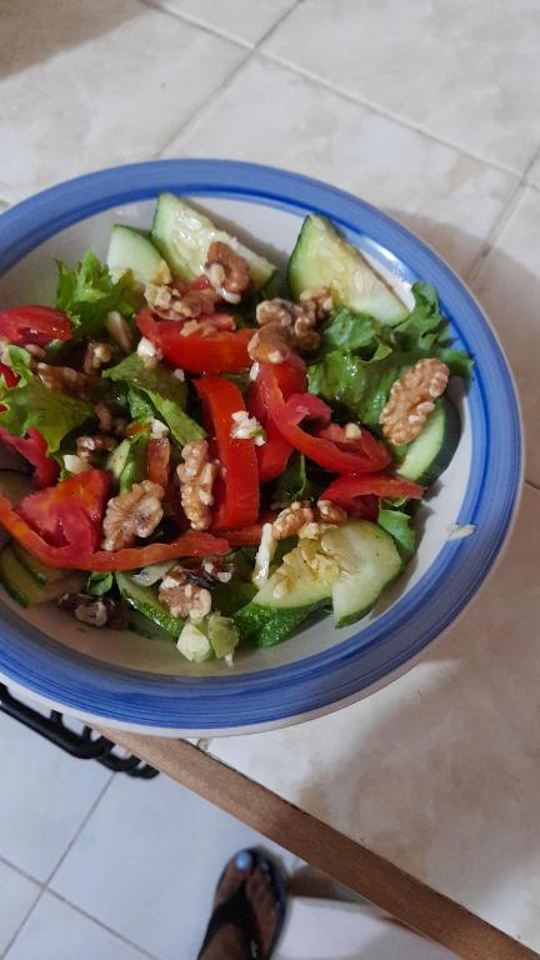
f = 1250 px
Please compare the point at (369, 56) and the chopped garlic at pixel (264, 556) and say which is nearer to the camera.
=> The chopped garlic at pixel (264, 556).
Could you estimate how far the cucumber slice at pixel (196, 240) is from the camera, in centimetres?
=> 44.6 centimetres.
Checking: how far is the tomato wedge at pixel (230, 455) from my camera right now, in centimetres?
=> 41.8 centimetres.
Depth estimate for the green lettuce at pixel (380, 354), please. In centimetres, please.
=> 42.9 centimetres.
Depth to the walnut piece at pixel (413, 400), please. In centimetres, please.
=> 42.1 centimetres.
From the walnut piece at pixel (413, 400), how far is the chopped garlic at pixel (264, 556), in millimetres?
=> 73 millimetres.
